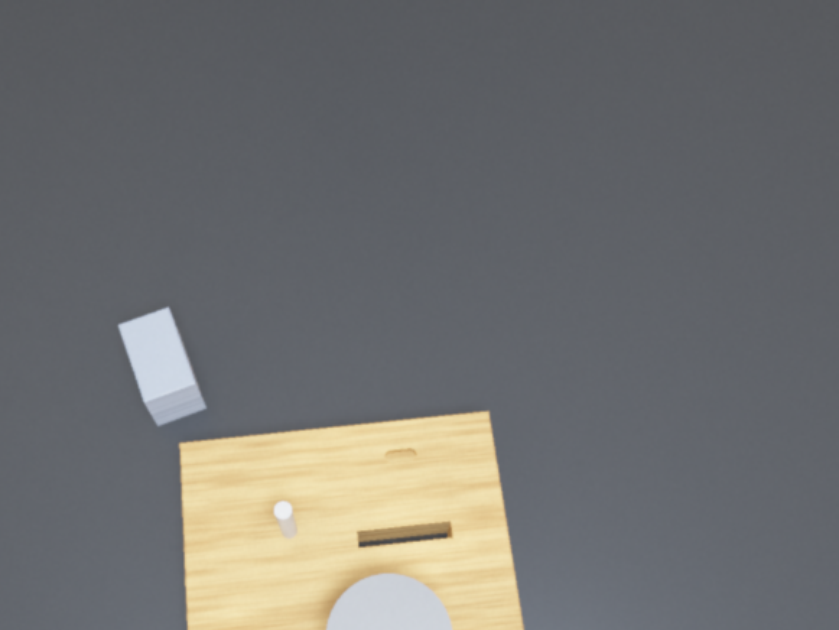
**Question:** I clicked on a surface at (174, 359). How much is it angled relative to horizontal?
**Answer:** around 0°

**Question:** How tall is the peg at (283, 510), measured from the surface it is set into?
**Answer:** around 3 cm

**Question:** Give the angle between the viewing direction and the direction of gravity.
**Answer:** around 25°

